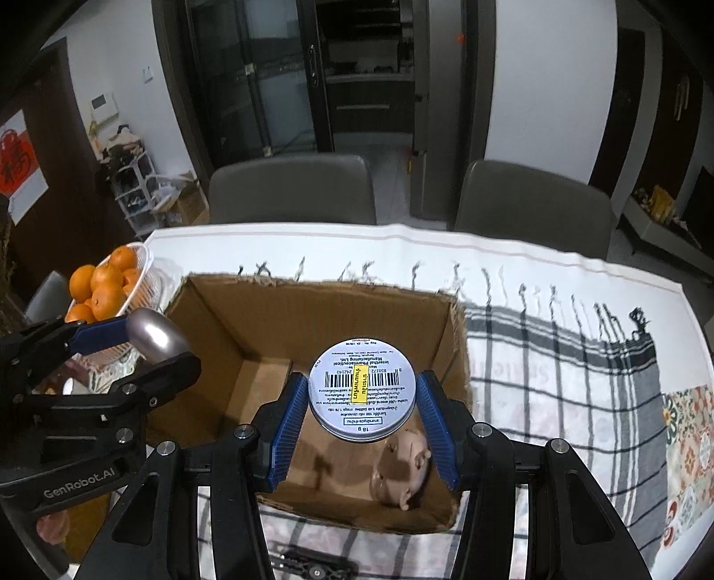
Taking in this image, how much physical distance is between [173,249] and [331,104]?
9.339 feet

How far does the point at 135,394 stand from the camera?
0.262 feet

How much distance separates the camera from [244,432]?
0.242ft

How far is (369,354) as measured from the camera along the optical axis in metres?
0.125

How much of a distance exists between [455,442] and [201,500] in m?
0.309

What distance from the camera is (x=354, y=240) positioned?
0.453 m

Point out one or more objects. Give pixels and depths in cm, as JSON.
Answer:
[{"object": "case", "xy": [154, 335], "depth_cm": 11.9}, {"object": "round labelled tin", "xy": [363, 388], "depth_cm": 11.6}, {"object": "plaid cloth", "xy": [580, 370], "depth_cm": 27.6}, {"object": "box", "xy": [339, 308], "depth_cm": 20.5}]

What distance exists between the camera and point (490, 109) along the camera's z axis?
823 mm

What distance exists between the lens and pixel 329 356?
12.6 cm

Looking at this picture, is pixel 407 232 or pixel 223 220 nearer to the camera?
pixel 407 232

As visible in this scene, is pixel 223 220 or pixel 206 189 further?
pixel 206 189

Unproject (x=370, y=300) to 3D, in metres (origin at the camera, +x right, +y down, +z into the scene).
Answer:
(0.007, -0.005, 0.191)

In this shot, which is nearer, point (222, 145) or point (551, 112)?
point (551, 112)

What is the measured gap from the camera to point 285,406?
9.1cm

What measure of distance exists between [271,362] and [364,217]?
0.301m

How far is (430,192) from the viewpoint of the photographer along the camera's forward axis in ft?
4.771

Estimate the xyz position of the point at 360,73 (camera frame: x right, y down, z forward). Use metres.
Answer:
(-0.002, -2.486, 2.146)

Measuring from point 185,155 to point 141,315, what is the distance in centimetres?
163.5
